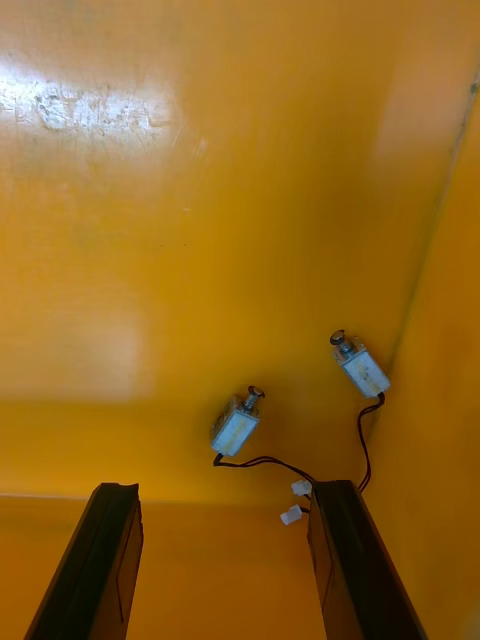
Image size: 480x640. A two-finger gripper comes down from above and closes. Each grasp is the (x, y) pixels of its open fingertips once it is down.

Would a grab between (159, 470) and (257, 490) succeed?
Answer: No

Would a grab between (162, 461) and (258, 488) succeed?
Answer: No

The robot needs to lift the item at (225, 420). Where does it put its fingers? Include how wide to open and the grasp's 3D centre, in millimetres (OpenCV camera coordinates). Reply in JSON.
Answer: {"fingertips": [[198, 399], [275, 432]], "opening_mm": 34, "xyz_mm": [3, 41, 153]}

